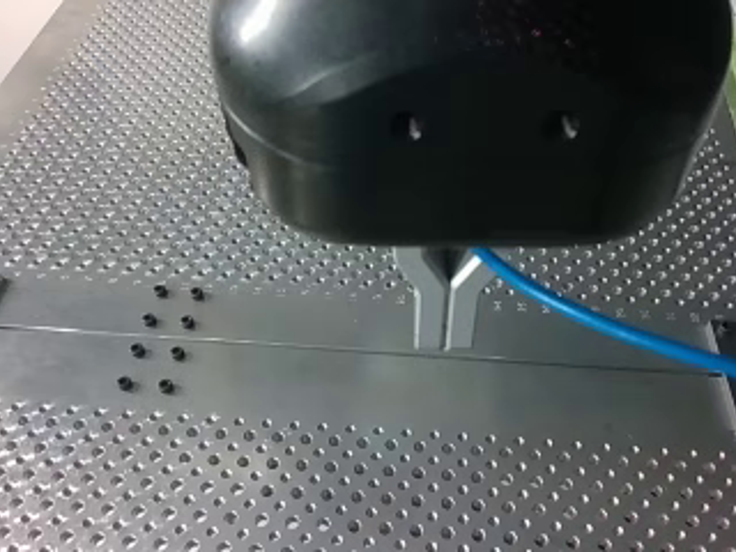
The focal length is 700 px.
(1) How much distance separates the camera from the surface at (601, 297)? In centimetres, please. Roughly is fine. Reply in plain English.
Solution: Measured from the camera, the surface at (601, 297) is 58 centimetres away.
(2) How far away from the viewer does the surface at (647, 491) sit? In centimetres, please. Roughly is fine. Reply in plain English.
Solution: The range from the camera to the surface at (647, 491) is 46 centimetres.
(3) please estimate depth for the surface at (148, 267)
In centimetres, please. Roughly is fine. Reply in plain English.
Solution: Measured from the camera, the surface at (148, 267) is 60 centimetres away.
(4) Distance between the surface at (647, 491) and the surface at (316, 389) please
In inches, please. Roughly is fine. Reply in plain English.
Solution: The 3D distance between the surface at (647, 491) and the surface at (316, 389) comes to 9 inches.
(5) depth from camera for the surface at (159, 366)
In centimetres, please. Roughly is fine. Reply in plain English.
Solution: The camera sees the surface at (159, 366) at a depth of 53 centimetres.
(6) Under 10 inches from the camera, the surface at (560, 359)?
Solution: no
